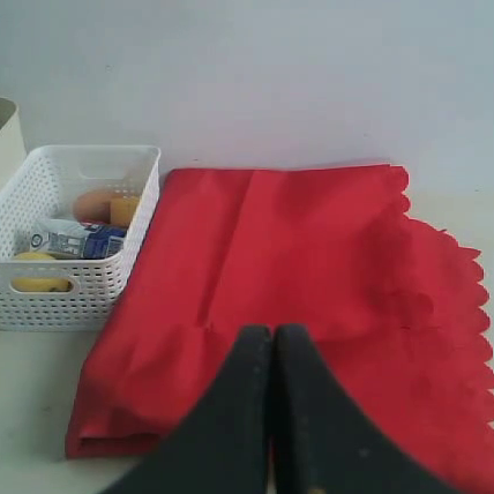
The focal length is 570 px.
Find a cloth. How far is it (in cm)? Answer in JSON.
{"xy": [319, 248], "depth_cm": 61.5}
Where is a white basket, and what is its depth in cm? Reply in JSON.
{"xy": [57, 173], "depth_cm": 67.0}
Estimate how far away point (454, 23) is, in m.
0.614
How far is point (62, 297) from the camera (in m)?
0.506
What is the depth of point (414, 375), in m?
0.447
